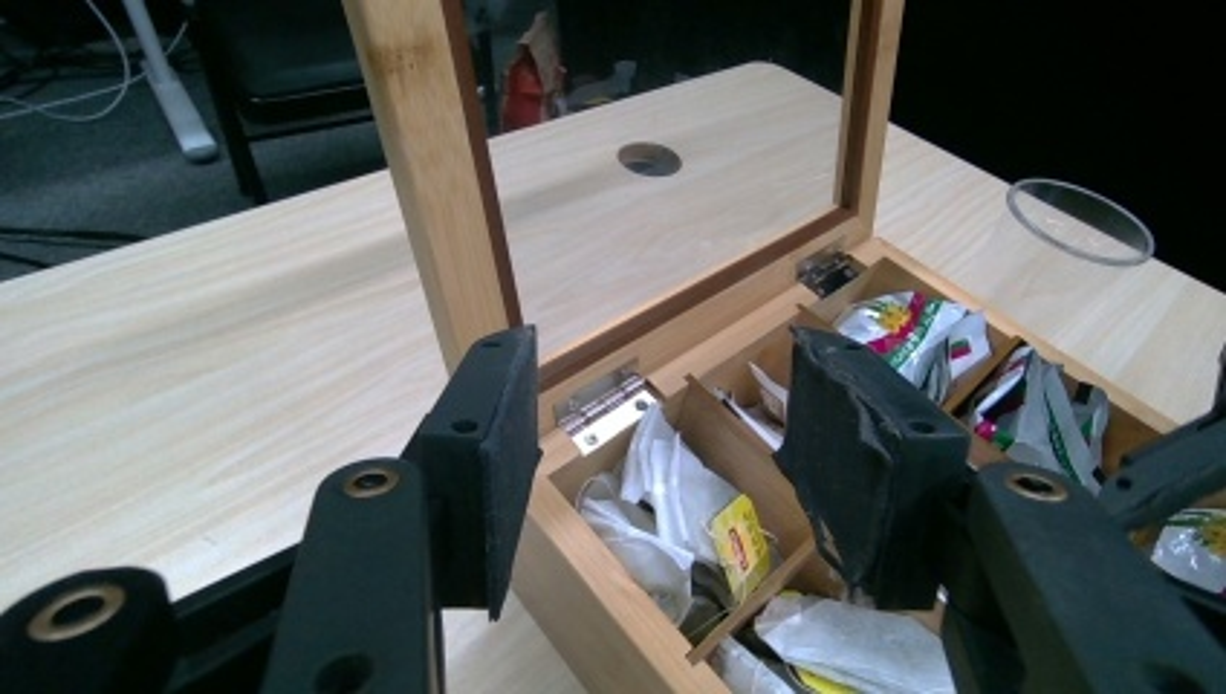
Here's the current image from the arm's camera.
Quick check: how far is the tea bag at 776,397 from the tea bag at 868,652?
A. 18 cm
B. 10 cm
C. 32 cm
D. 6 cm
B.
